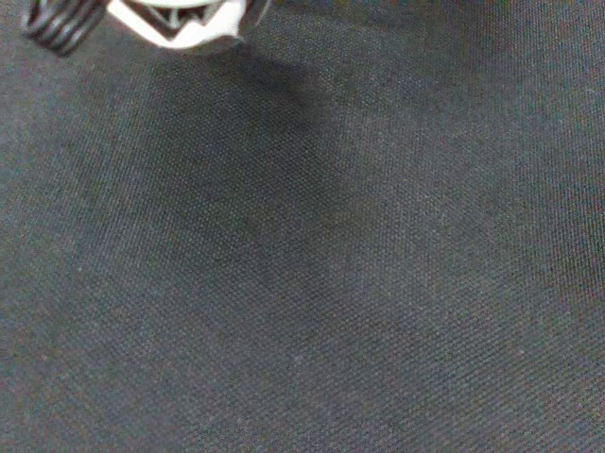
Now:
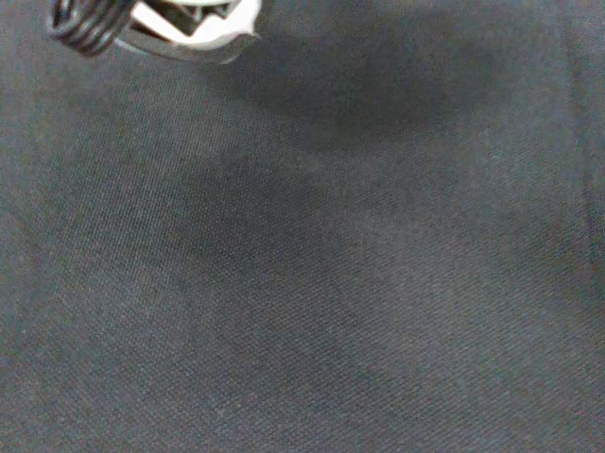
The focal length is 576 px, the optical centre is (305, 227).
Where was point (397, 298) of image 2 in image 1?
[485, 242]
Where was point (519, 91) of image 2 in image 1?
out of view
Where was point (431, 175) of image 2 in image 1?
[518, 110]
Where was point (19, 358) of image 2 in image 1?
[75, 299]
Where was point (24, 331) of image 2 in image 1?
[79, 271]
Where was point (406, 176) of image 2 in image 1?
[489, 110]
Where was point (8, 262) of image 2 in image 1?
[61, 199]
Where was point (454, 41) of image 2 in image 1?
out of view
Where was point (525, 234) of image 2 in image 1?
out of view
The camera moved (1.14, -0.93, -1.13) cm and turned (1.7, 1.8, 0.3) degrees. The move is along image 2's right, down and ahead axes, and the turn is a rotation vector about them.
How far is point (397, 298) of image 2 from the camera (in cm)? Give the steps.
Match in image 1: (485, 242)
Lens distortion: small
Without the rotation = (485, 242) rotated by (-1.7, -1.8, -0.3) degrees = (466, 258)
Disparity in x = 466 - 397 = 69 px
Pixels from centre = 466 - 305 = 161 px
Depth = (focal length * move right - pixels from centre * move ahead) / disparity = (576 * 1.14 - 161 * (-1.13)) / 69 = (656.64 - (-181.93)) / 69 = 838.57 / 69 = 12.2 cm
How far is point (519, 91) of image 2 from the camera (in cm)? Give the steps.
Match in image 1: out of view, so can't triangulate
Estimated depth ~ 15.3 cm
